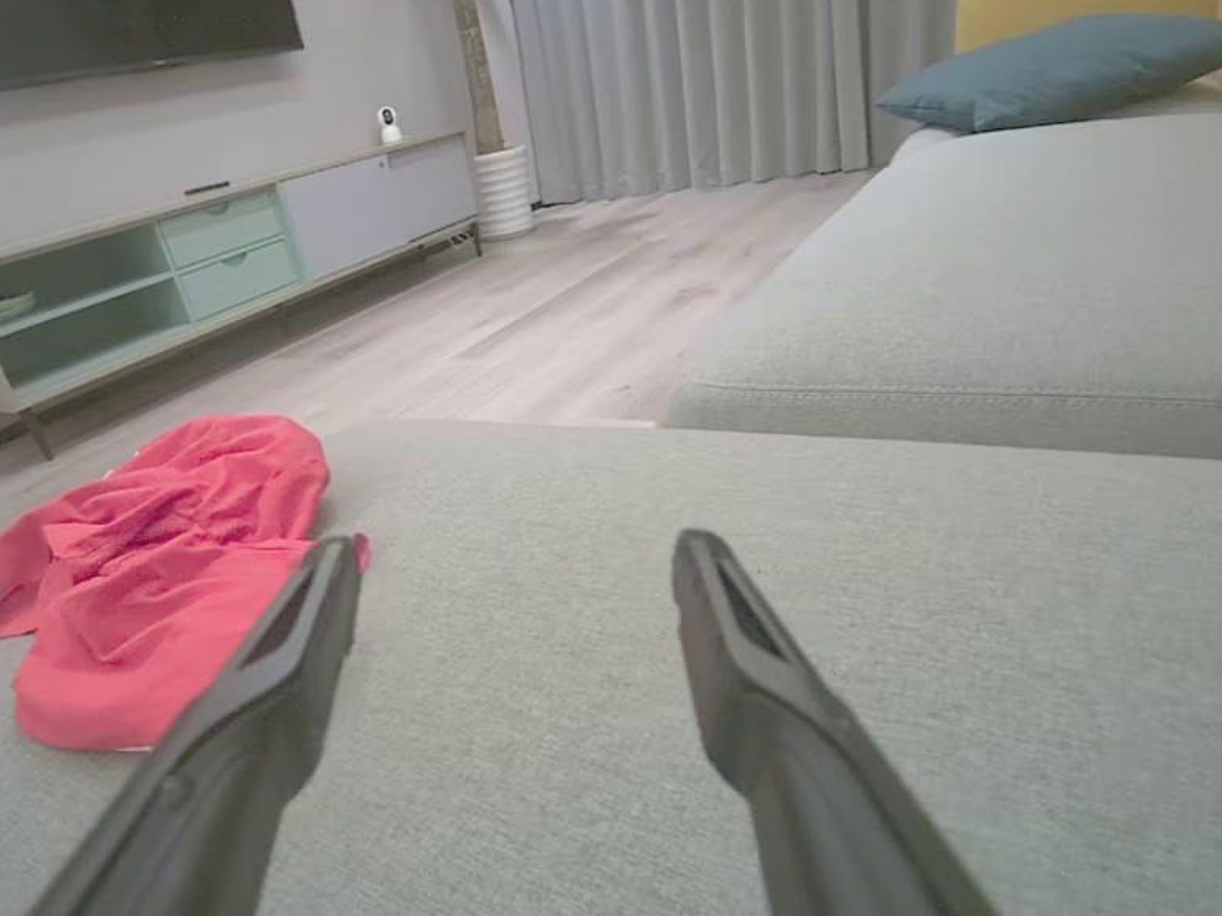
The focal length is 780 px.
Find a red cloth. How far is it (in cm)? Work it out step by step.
Location: (148, 563)
Opposite edges: (19, 669), (320, 495)
Size in pixels = √((320 - 19)² + (669 - 495)²) = 348 px
Physical size ≈ 16.4 cm
Depth = focal length × physical size / size in pixels = 780 × 16.4 / 348 = 36.8 cm
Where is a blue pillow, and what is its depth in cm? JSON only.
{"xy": [1056, 75], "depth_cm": 128.7}
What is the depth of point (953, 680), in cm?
23.6
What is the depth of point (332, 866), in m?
0.235
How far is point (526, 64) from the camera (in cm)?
387.1
